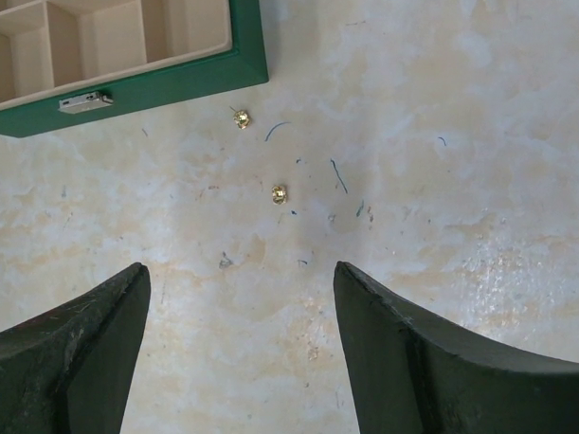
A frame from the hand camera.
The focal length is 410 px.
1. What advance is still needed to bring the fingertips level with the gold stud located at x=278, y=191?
11.3 cm
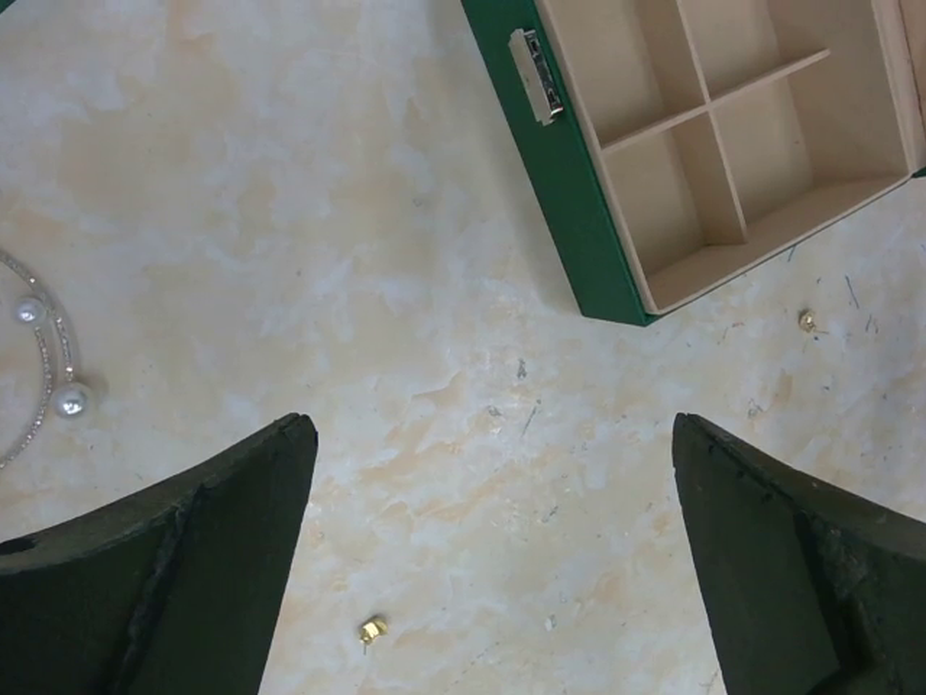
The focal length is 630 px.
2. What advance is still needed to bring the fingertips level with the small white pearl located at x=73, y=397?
6.4 cm
